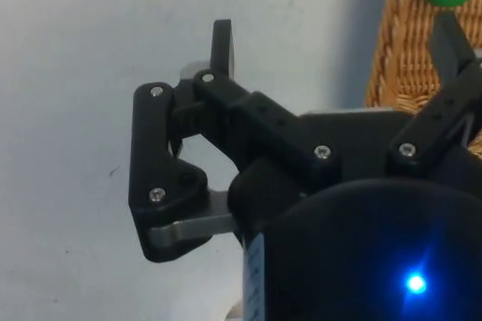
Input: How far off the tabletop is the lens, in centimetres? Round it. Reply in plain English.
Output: It's 41 centimeters up.
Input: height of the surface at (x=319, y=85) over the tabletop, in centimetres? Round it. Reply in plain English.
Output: It's 0 centimeters up.
